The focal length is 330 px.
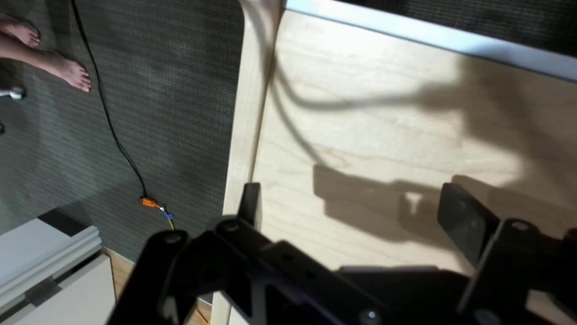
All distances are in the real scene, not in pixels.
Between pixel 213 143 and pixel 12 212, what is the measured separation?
1729 millimetres

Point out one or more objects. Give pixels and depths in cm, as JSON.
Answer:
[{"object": "lip", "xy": [247, 122], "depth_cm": 21.4}, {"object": "pullout", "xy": [360, 136], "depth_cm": 18.9}]

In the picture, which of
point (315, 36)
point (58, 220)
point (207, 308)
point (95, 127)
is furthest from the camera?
point (58, 220)

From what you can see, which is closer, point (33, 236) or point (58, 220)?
point (33, 236)

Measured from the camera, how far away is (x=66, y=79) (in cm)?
133.6

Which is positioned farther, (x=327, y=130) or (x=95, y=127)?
(x=95, y=127)

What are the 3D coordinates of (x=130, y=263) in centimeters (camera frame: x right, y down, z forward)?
(-83.8, 52.4, 173.4)

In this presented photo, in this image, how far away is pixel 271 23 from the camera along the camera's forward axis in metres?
0.185

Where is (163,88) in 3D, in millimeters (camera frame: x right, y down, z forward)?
(-455, -270, 1191)

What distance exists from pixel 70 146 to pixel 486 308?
183.7 cm

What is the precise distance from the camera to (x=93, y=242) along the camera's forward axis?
1.753m

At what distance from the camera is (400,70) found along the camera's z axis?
168mm

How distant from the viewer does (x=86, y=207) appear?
170.5 centimetres

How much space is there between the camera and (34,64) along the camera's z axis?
1.320m

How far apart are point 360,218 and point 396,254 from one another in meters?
0.031

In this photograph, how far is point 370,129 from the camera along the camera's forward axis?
0.185 metres

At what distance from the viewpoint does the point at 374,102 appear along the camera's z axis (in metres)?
0.179
